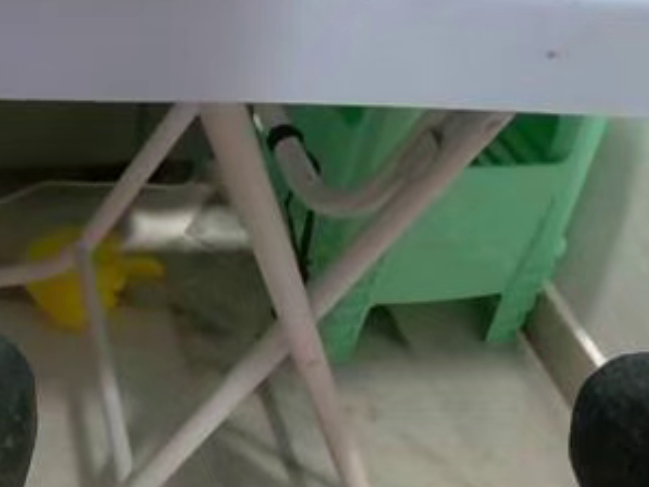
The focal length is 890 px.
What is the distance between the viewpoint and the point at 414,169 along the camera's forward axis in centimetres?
59.9

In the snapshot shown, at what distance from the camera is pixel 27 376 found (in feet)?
0.314

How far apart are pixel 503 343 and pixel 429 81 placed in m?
0.998

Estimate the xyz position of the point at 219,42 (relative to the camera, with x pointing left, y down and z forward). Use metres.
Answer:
(0.028, -0.053, 0.237)

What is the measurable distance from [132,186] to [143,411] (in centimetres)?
26.0

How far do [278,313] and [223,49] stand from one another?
0.388m

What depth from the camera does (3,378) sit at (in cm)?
8.8

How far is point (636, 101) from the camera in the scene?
0.974ft

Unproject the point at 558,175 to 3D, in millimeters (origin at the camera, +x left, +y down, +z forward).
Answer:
(-268, -77, 1057)

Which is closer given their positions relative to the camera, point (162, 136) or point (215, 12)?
point (215, 12)

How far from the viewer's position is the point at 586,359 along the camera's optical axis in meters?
1.142

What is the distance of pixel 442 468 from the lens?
1034 mm

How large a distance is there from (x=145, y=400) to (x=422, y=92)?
31.35 inches

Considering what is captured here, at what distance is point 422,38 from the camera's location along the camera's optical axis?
25.9 centimetres

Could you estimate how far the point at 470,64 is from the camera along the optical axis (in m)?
0.269

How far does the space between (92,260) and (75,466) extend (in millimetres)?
223

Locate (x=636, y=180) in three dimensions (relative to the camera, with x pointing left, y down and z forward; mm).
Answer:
(-363, -73, 1079)

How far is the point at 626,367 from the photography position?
0.098 meters

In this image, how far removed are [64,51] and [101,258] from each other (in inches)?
33.56
